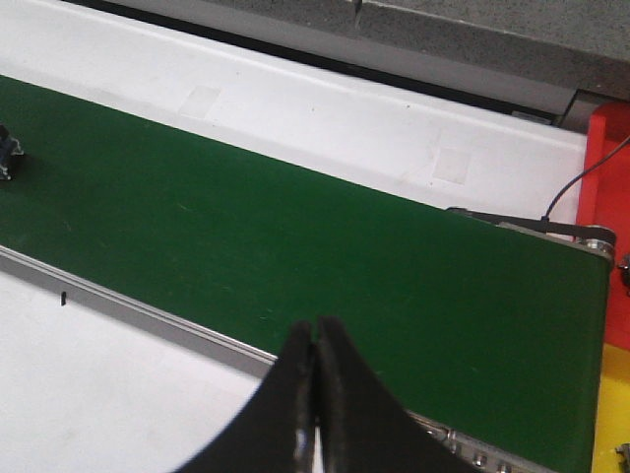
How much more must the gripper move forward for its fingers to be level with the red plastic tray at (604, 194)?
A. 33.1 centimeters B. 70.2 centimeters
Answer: A
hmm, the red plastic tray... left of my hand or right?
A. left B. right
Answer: B
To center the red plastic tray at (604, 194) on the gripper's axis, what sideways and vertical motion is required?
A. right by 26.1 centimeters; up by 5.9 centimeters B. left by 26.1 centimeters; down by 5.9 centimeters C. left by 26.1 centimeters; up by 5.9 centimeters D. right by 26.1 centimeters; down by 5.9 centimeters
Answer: D
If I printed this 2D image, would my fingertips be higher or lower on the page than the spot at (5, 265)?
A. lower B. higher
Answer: A
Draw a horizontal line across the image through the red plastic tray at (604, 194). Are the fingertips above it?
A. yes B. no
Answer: B
